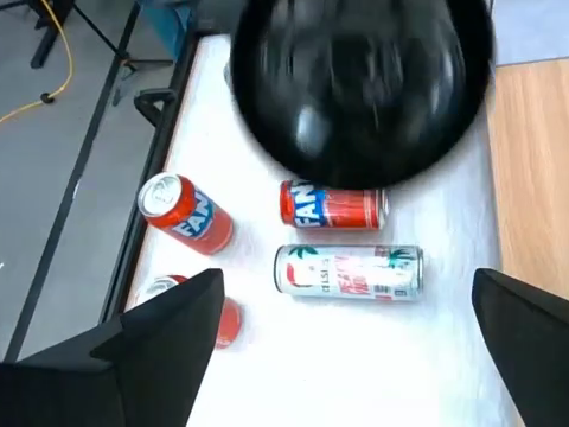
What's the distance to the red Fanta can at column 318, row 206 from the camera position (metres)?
Around 0.430 m.
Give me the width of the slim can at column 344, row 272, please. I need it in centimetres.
Somewhere near 5.3 cm.
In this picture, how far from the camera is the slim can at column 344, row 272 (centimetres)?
39.7 cm.
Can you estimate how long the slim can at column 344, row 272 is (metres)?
0.155 m.
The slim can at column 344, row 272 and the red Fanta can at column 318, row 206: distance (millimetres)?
roughly 80 mm
